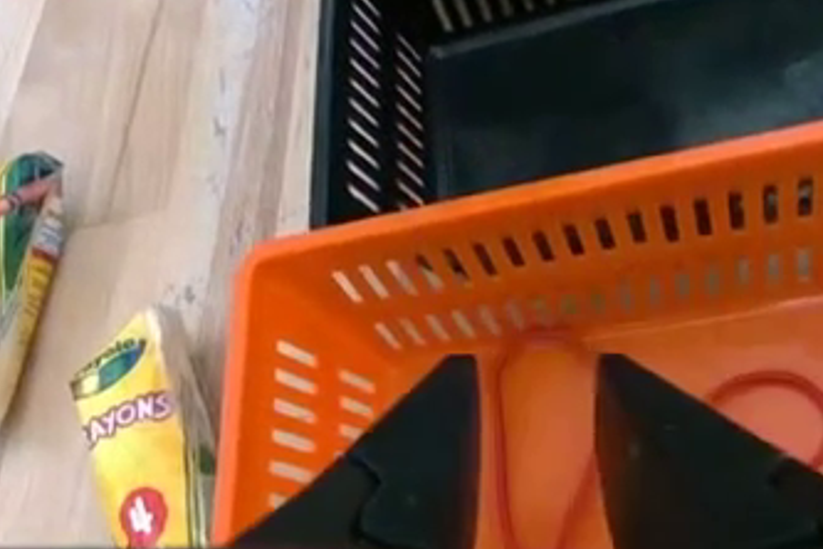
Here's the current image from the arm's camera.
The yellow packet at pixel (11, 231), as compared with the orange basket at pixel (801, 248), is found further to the left in the image.
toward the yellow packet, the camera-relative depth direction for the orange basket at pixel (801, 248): farther
